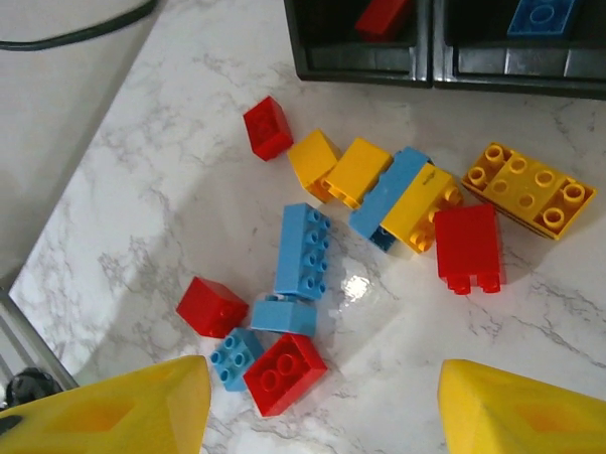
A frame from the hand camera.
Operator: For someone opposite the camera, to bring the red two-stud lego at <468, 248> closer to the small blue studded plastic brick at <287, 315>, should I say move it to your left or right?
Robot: right
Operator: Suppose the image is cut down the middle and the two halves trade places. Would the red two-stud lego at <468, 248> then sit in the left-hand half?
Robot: yes
